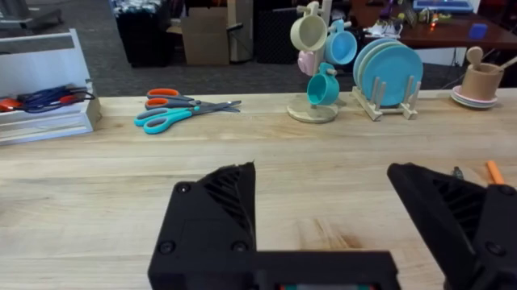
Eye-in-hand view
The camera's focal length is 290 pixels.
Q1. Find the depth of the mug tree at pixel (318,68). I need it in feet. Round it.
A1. 2

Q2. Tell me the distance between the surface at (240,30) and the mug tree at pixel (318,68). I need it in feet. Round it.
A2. 9

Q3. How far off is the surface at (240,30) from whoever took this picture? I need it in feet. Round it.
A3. 10

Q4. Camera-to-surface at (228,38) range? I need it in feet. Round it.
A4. 10

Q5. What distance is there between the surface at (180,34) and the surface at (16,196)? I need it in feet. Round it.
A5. 10

